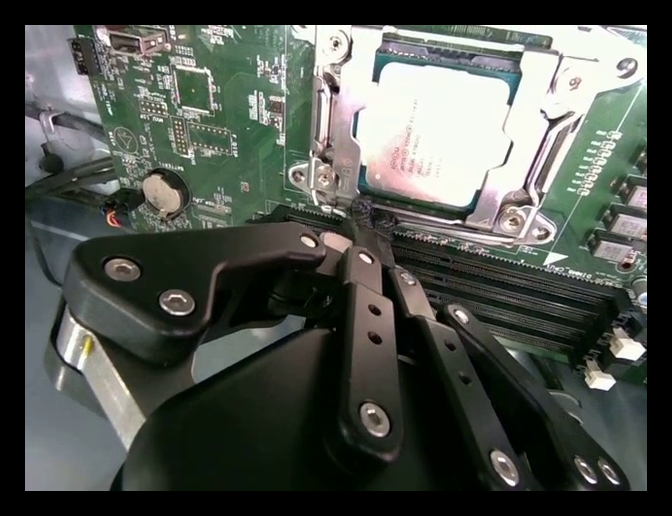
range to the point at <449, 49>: 0.11 metres
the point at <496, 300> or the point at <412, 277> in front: the point at <412, 277>
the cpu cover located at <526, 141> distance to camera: 0.12 metres
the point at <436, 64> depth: 0.11 metres
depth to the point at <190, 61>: 0.14 metres
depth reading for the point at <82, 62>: 0.15 metres
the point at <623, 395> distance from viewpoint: 0.16 metres
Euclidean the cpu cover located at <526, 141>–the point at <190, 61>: 0.12 metres
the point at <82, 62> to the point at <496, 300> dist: 0.19 metres
